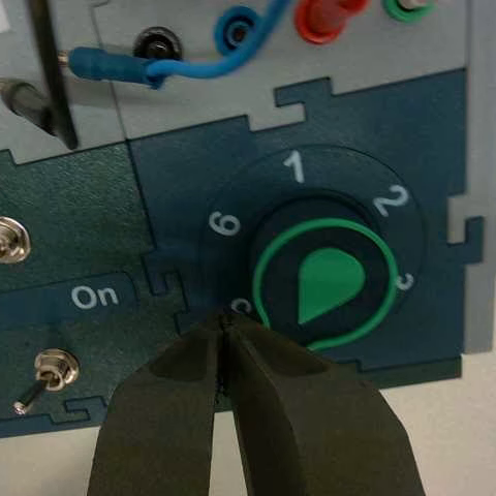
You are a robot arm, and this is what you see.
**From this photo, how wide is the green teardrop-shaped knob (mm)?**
19

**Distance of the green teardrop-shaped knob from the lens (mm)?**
126

